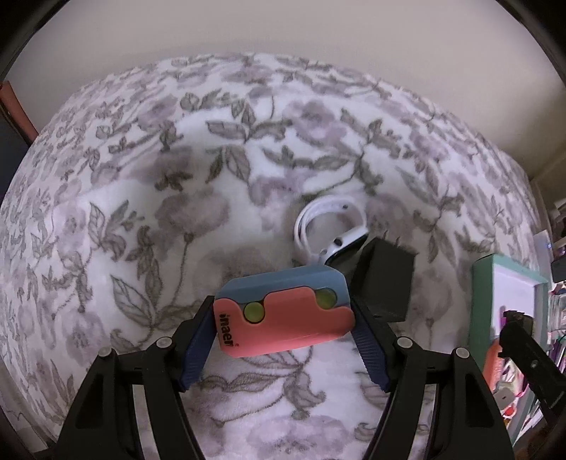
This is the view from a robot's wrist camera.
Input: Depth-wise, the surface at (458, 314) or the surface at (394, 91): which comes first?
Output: The surface at (458, 314).
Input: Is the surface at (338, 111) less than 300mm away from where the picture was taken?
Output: Yes.
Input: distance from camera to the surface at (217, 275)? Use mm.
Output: 153mm.
